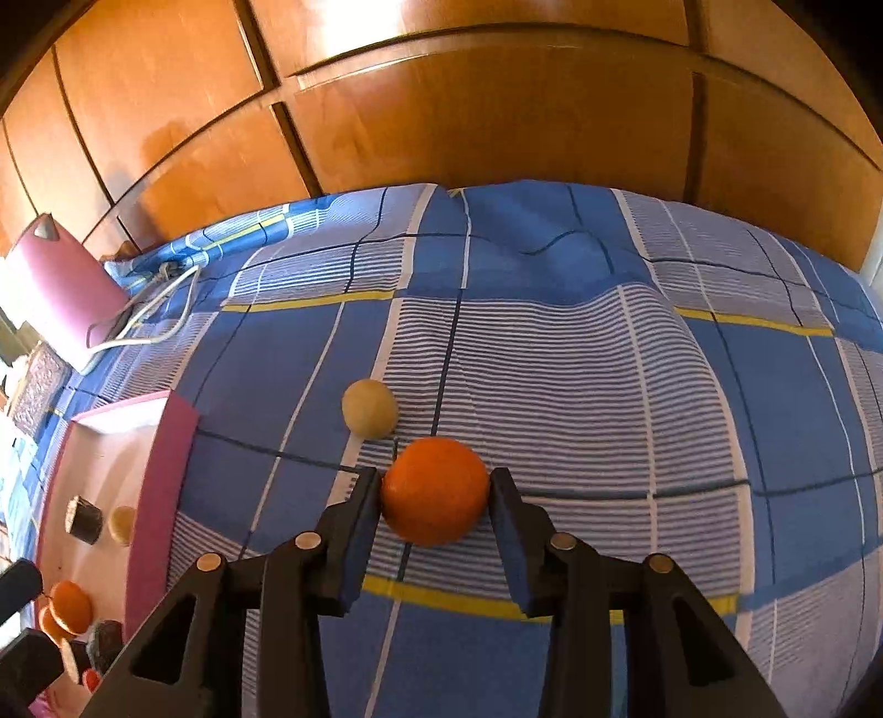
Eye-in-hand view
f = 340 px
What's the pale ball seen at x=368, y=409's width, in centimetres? About 2.5 centimetres
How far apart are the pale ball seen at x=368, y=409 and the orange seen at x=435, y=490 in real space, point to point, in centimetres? About 5.6 centimetres
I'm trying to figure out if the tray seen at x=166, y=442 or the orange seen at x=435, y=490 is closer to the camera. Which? The orange
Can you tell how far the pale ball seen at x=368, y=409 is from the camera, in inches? About 5.6 inches
